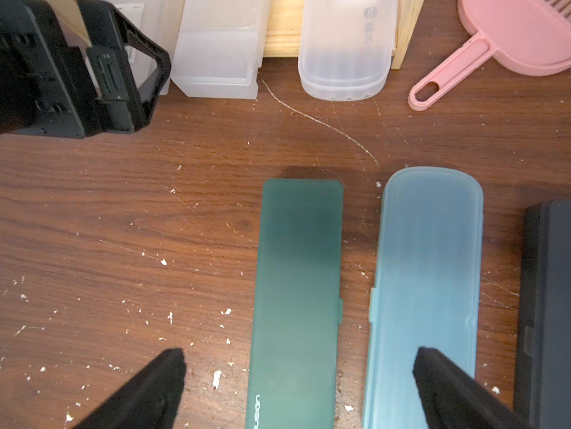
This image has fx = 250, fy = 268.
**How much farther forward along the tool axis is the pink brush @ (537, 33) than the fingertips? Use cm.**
20.2 cm forward.

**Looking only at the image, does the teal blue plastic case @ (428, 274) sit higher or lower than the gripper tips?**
In the image, the teal blue plastic case @ (428, 274) appears higher than the gripper tips.

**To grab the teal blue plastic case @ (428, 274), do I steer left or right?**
Right.

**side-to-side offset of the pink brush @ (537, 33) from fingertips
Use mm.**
About 216 mm to the right, I think.

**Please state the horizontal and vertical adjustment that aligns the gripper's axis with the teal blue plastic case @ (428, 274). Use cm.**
The gripper should go 11.2 cm to the right and 3.7 cm down.

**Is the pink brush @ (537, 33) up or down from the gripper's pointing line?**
To aim directly at the pink brush @ (537, 33), the end effector must shift, in its own frame, up.

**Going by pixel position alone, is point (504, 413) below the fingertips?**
Yes.

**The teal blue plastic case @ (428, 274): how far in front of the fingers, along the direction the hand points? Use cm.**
10.1 cm ahead.

